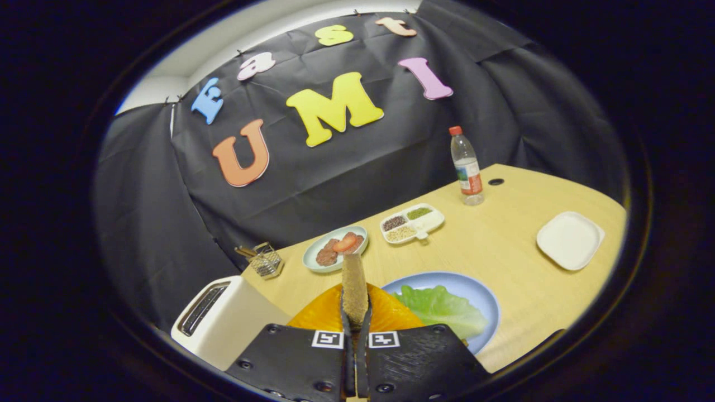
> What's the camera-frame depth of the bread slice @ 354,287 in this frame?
about 10.8cm
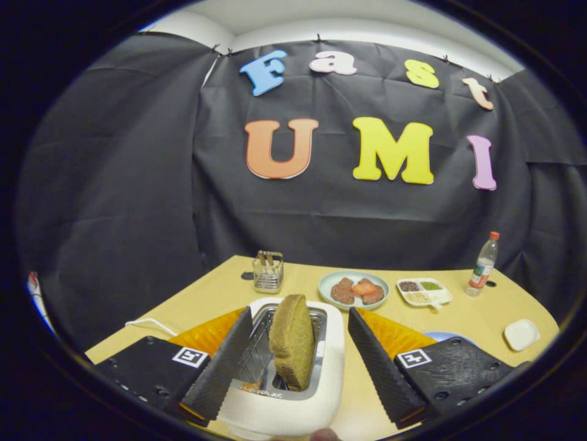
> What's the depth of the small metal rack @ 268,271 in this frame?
about 50.3cm
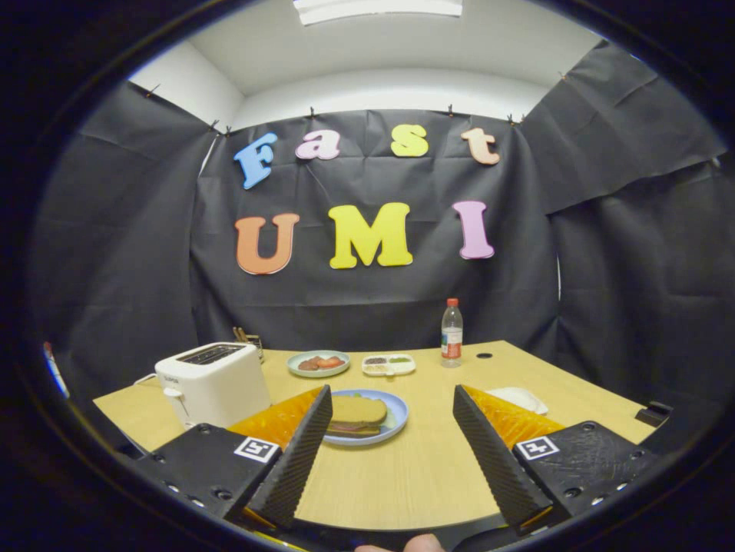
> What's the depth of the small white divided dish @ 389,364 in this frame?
about 69.3cm
